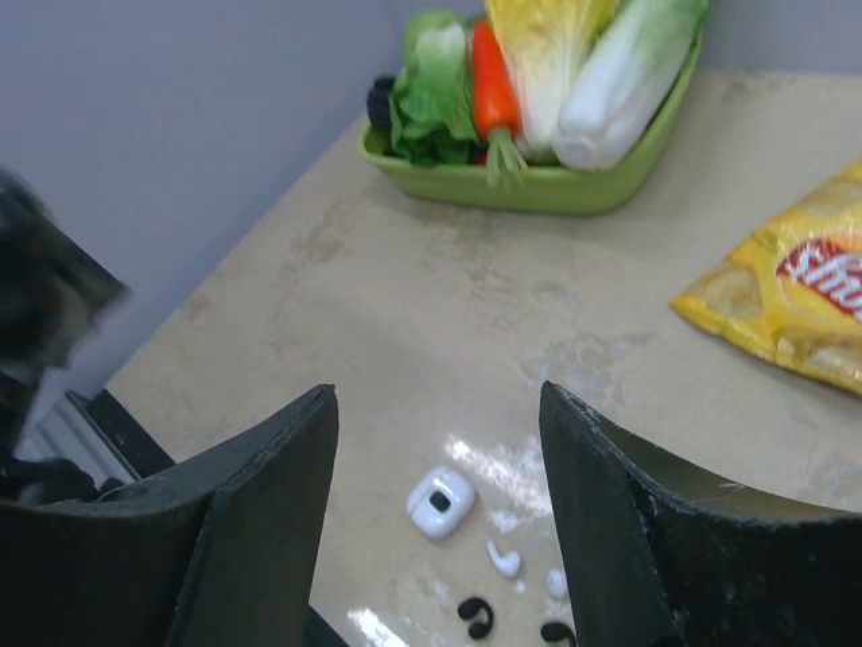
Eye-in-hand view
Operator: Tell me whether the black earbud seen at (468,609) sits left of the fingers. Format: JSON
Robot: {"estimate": false}
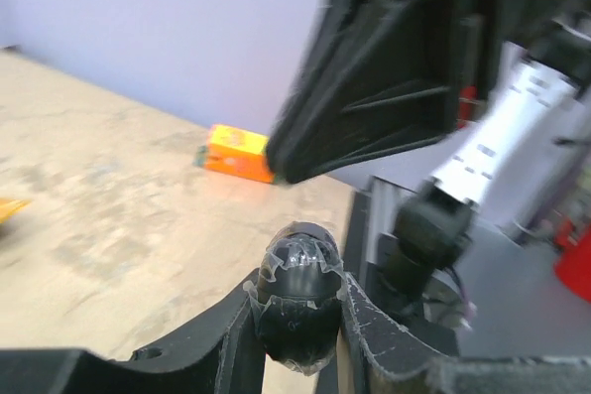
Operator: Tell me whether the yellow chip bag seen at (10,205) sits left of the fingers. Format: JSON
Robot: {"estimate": true}
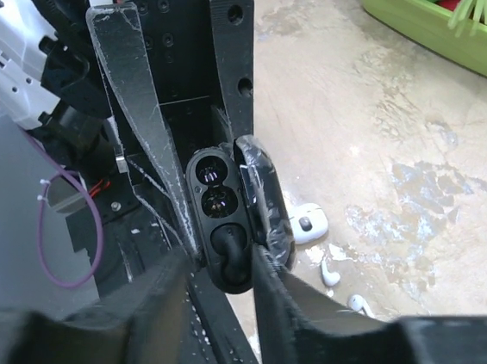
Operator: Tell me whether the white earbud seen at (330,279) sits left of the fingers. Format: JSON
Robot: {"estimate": false}
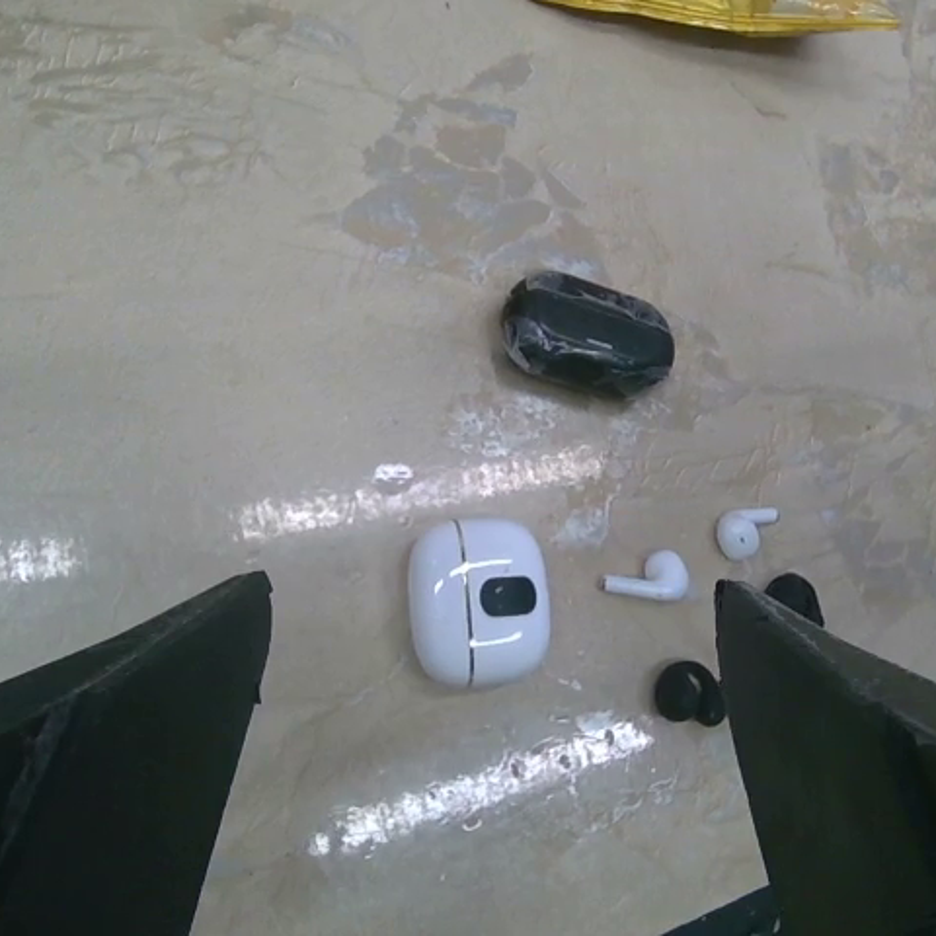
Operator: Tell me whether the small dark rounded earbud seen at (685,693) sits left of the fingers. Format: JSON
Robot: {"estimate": false}
